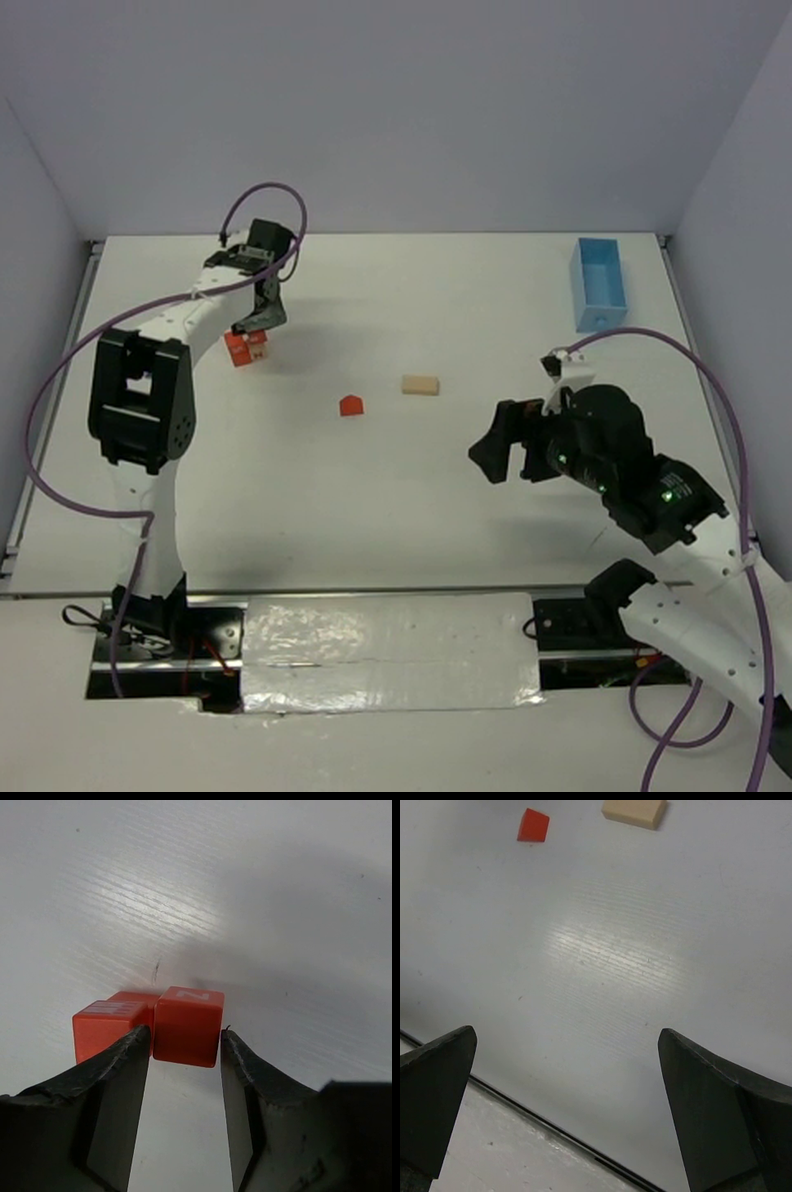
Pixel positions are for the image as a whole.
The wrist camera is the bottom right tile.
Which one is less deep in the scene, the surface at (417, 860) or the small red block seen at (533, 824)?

small red block seen at (533, 824)

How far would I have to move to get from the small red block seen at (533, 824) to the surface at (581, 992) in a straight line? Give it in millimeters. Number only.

200

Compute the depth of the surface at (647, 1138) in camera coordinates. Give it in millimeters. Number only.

302

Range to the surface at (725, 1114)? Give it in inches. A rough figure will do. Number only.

3

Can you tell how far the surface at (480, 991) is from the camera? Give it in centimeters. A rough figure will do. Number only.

38

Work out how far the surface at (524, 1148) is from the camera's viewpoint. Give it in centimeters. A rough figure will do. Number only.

34

